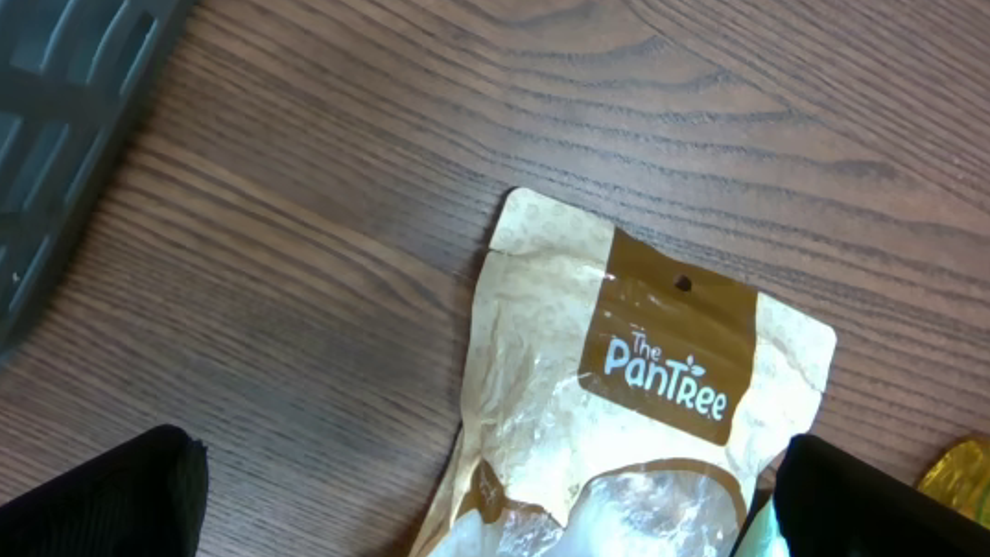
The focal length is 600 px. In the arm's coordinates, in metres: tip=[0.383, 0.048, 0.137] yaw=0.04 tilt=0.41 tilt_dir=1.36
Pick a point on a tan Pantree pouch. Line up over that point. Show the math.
Tan Pantree pouch: pixel (648, 369)
Going straight down, the gripper lands at: (441, 314)
Gap right in the image ≈ 0.073 m
Gap up in the image ≈ -0.015 m
Image right, in the arm's axes = (cos(yaw), sin(yaw)) = (cos(0.04), sin(0.04)) = (0.999, 0.040)
Image up, in the arm's axes = (-sin(yaw), cos(yaw)) = (-0.040, 0.999)
Move = gap right × image right + gap up × image up = 0.073 × (0.999, 0.040) + (-0.015) × (-0.040, 0.999) = (0.074, -0.012) m
Target = tip + move = (0.383, 0.048) + (0.074, -0.012) = (0.457, 0.036) m
Length of the move = √(0.074² + (-0.012)²) = 0.075 m
Lined up already (within 0.02 m)? 0.075 ≥ 0.02, so no
